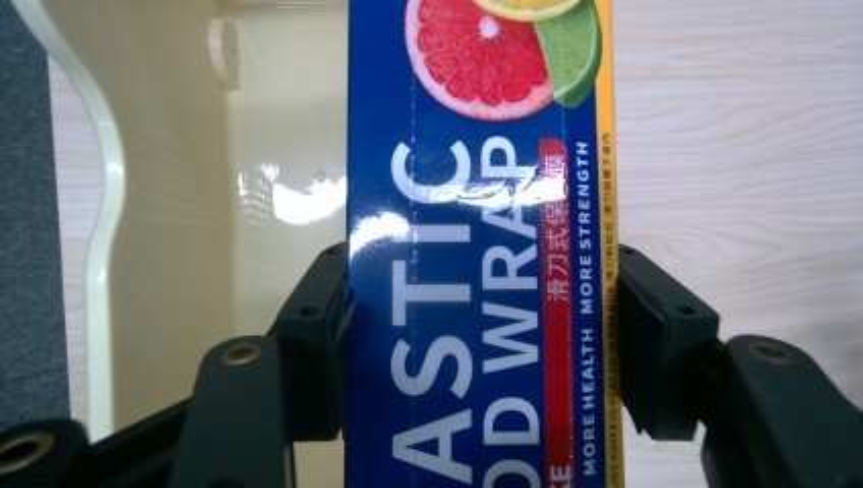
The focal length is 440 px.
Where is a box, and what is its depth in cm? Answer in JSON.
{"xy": [477, 255], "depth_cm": 8.5}
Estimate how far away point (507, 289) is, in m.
0.08
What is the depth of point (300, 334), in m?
0.07
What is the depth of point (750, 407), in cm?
5.7
